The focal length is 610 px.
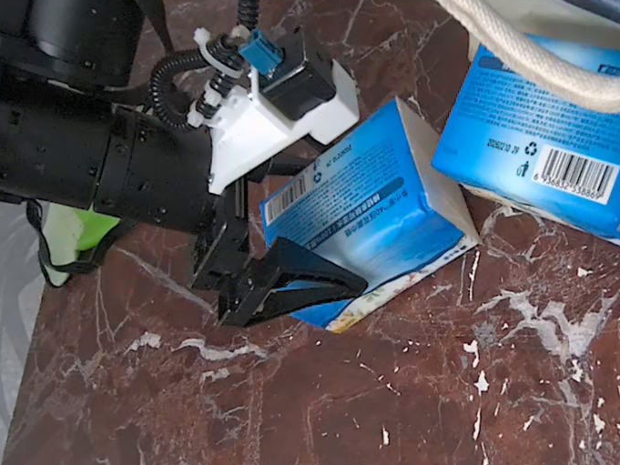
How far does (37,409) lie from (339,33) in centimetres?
49.4

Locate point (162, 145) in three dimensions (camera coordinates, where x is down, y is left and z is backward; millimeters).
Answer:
(-43, 73, -372)

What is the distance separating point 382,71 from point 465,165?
19.8 centimetres

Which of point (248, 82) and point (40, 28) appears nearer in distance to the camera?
point (40, 28)

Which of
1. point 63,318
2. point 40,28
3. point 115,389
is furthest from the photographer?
point 63,318

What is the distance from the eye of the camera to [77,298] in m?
0.761

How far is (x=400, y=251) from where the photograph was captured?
40.2 centimetres

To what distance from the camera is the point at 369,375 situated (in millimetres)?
452

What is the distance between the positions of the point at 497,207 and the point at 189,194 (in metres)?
0.194

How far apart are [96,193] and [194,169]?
0.049m

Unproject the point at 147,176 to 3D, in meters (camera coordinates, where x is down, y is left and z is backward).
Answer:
(-0.027, 0.081, -0.370)

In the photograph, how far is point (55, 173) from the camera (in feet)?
1.189

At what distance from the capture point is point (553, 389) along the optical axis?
34.8 centimetres

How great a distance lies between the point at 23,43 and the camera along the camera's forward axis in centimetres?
33.9

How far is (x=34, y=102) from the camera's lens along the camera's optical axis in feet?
1.168

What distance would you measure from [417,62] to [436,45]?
0.067 feet

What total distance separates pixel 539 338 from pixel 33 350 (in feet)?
2.024

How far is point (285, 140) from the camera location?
35.2 centimetres

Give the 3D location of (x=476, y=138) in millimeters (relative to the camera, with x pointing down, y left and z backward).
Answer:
(-52, -98, -353)

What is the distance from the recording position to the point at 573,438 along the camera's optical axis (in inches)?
13.03

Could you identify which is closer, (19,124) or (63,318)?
(19,124)

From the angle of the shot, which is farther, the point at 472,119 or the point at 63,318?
the point at 63,318

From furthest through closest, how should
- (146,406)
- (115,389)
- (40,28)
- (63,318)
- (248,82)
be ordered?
(63,318) → (115,389) → (146,406) → (248,82) → (40,28)
